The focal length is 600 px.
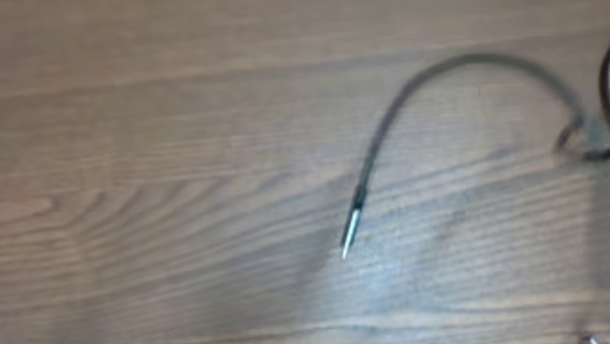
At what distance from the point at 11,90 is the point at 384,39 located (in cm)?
30.9

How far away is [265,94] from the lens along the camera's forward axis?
19.52 inches

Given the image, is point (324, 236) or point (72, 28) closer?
point (324, 236)

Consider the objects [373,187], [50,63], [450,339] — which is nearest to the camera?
[450,339]

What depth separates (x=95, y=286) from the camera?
0.459 metres

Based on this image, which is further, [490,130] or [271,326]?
[490,130]

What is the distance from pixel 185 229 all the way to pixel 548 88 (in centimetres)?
32.1

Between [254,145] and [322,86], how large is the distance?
0.075 metres

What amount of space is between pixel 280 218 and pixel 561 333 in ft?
0.771

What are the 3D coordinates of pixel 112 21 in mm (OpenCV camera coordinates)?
(-161, -126, 517)

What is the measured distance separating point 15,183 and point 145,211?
0.343ft

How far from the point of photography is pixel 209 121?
49.1cm

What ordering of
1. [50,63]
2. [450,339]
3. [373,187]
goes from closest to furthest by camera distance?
1. [450,339]
2. [373,187]
3. [50,63]

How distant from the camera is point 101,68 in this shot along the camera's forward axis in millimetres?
506

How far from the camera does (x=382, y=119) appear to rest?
487 mm

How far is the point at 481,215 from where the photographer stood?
0.464m

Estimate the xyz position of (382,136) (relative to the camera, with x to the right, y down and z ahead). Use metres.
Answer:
(0.064, -0.029, 0.484)

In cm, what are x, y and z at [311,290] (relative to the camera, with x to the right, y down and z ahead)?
(0.6, 9.0, 45.3)

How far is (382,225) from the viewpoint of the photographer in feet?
1.523

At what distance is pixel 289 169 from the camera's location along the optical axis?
0.479 meters

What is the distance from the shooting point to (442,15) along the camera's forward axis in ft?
1.676

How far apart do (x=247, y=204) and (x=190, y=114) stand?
8.8 centimetres
